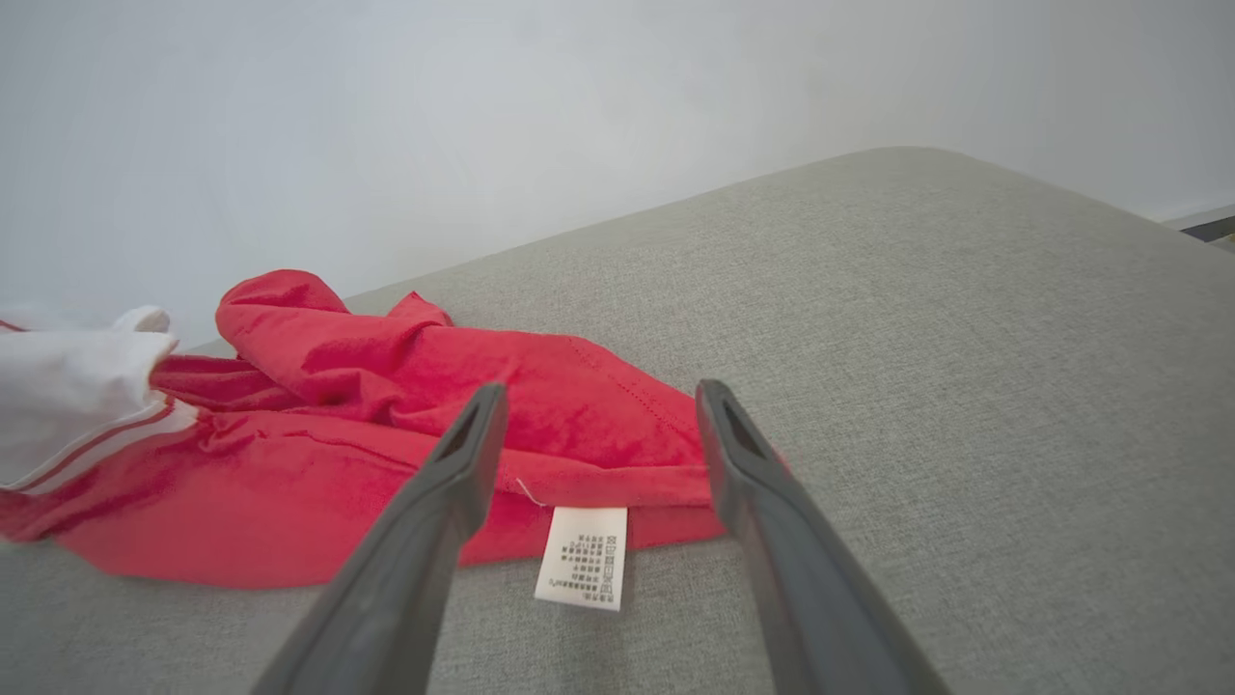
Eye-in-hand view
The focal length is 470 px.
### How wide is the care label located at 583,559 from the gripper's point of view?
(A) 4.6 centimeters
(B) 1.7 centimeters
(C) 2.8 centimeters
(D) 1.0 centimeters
C

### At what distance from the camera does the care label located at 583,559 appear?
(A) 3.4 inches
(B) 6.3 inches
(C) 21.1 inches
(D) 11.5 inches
B

